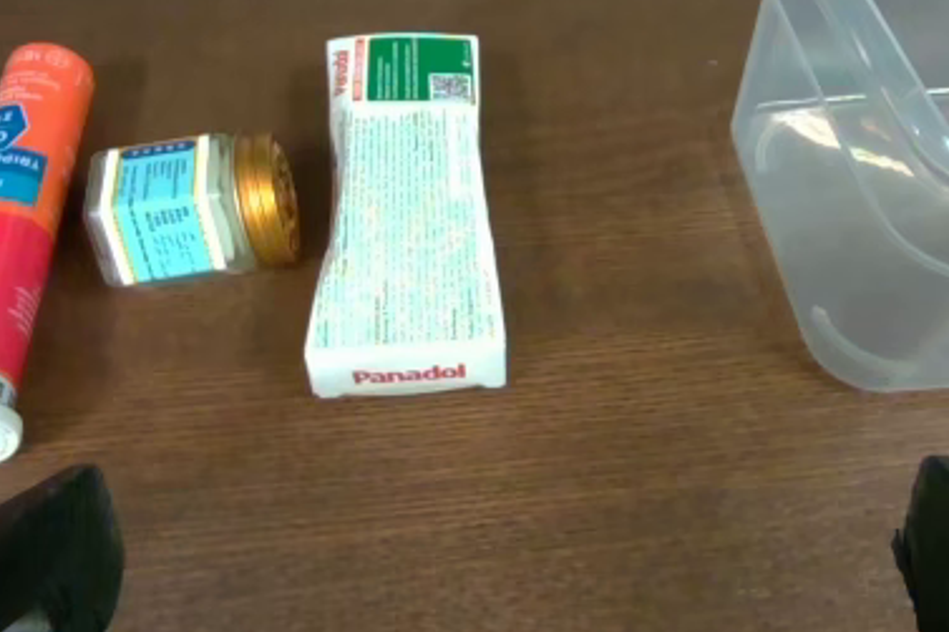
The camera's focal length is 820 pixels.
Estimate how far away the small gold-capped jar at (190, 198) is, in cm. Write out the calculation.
True size ≈ 3.8 cm
Opposite edges: (182, 140), (201, 274)
Apparent size = sqrt((201 - 182)^2 + (274 - 140)^2) = 135 px
Distance from the camera = focal length * true size / apparent size = 820 * 3.8 / 135 = 23.1 cm
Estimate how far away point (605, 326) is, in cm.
24.2
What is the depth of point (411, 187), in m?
0.235
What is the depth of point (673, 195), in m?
0.273
